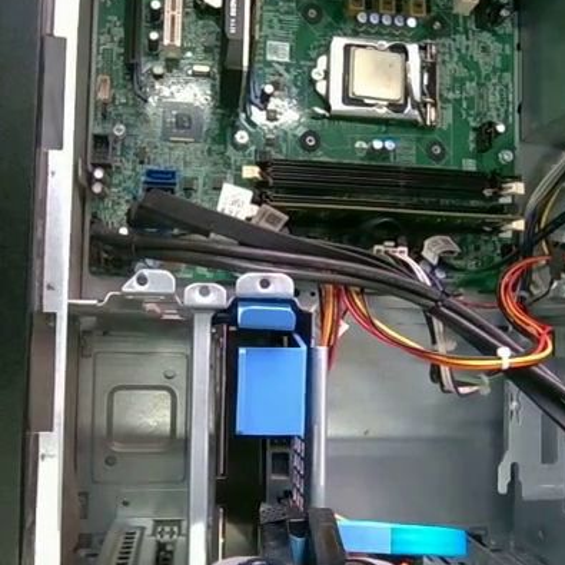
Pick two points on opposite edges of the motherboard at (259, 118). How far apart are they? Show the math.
Physical size ≈ 24.5 cm
Edge pixels: (90, 118), (514, 118)
Apparent size = 514 - 90 = 424 px
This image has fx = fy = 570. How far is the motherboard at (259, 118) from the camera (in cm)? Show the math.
Depth = focal length * physical size / apparent size = 570 * 24.5 / 424 = 32.9 cm
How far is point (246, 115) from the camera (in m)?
0.314
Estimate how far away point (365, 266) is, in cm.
25.3
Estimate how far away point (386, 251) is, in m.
0.298
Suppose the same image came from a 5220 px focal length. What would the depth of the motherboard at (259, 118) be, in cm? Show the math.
Depth = focal length * physical size / apparent size = 5220 * 24.5 / 424 = 301.6 cm
